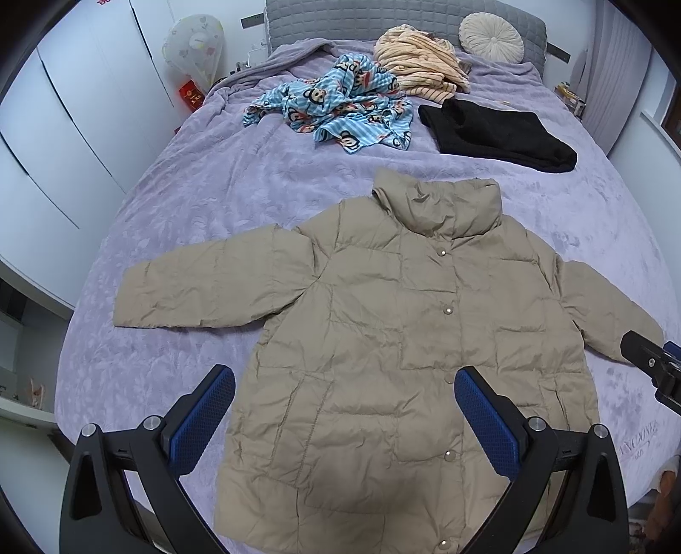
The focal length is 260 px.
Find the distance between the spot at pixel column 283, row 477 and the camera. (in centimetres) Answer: 25.1 centimetres
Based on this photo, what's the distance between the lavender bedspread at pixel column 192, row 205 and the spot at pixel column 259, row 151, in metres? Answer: 0.223 metres
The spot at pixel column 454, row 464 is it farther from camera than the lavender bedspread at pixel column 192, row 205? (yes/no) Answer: No
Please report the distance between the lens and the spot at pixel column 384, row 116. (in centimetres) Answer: 55.9 centimetres
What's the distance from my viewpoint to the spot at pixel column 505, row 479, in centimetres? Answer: 21.9 centimetres
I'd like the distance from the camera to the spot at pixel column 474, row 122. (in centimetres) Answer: 48.6 centimetres
